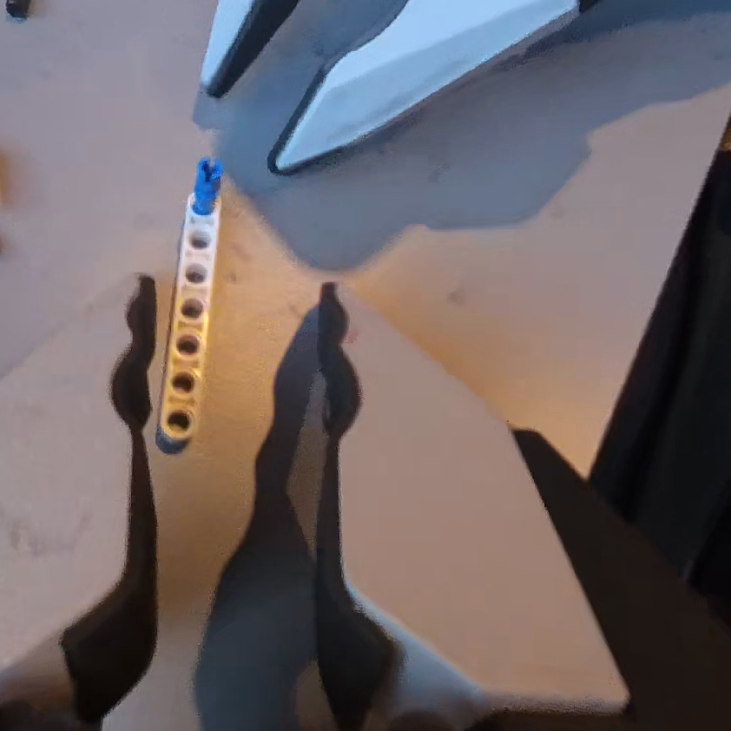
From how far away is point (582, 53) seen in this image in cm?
19.7

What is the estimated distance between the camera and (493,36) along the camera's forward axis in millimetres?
131

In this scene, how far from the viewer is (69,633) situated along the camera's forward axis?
0.064 metres

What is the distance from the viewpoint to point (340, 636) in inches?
2.91

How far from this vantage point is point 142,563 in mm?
73
